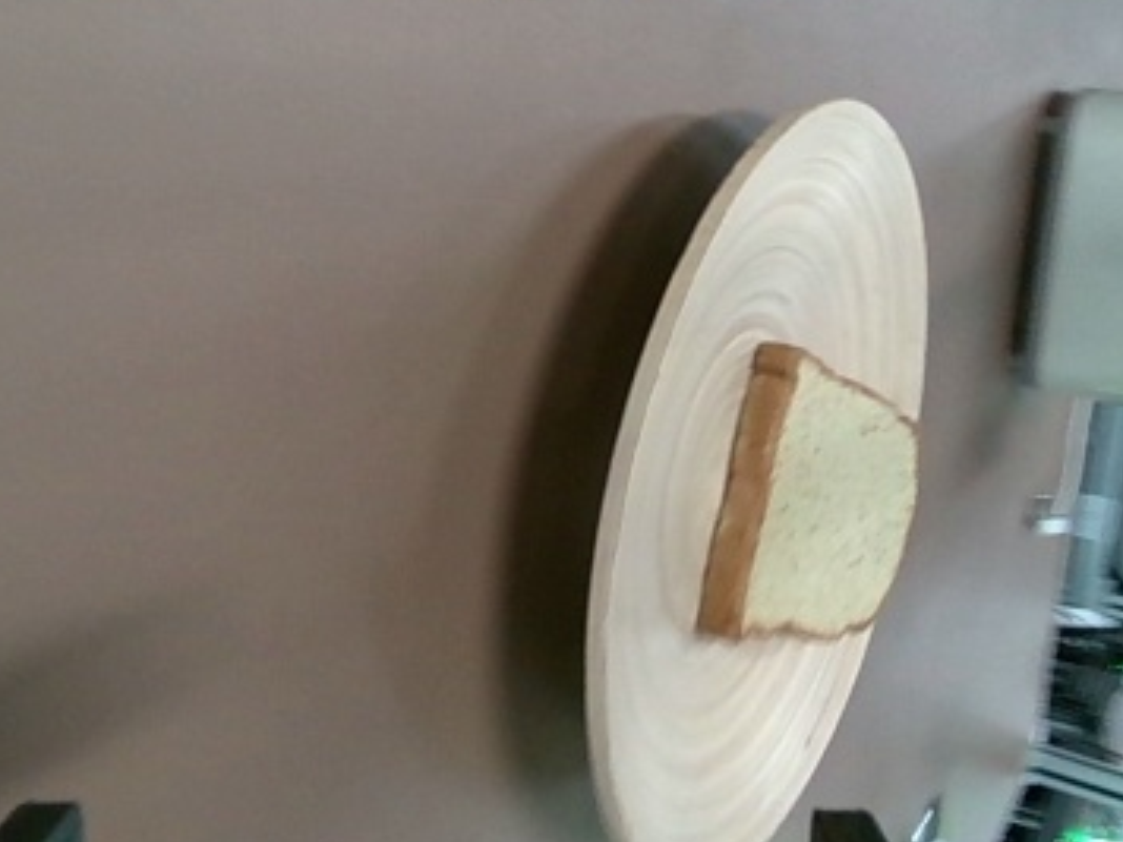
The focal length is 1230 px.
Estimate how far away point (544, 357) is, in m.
0.37
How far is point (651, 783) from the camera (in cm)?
39.2
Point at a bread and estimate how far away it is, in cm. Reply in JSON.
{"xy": [824, 458], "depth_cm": 43.8}
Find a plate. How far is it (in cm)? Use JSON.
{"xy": [805, 253], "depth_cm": 43.6}
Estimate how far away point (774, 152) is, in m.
0.37
